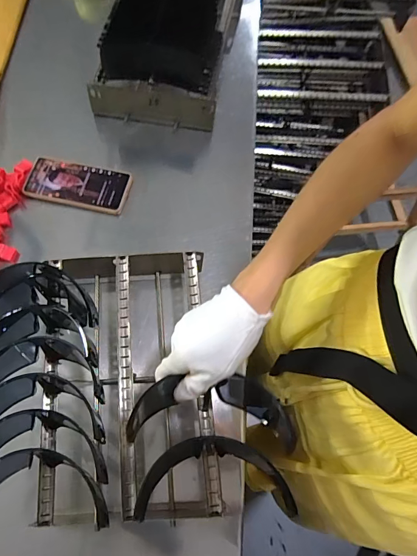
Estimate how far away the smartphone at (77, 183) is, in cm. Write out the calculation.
Edge pixels: (28, 176), (128, 195)
Actual size parallel to the image plane ~ 16.0 cm
Size in pixels = sqrt((128 - 28)**2 + (195 - 176)**2) = 102 px
Focal length ~ 360 px
Distance = focal length * actual size / size in pixels = 360 * 16.0 / 102 = 56.5 cm
